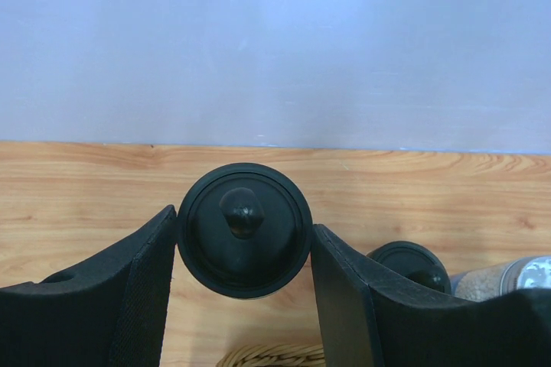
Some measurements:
Does a 0.02 m opening suffice to grasp the black-capped jar @ 243,230 across its width? No.
Estimate depth: the grey-lidded jar @ 537,274. A rough figure will do. Use a full sentence. Looking through the camera, the grey-lidded jar @ 537,274 is about 0.20 m away.
Quick check: how far is the counter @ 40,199 from the black-capped jar @ 243,230? A rough figure will do. Use a full sentence. The real-world distance between the counter and the black-capped jar @ 243,230 is approximately 0.34 m.
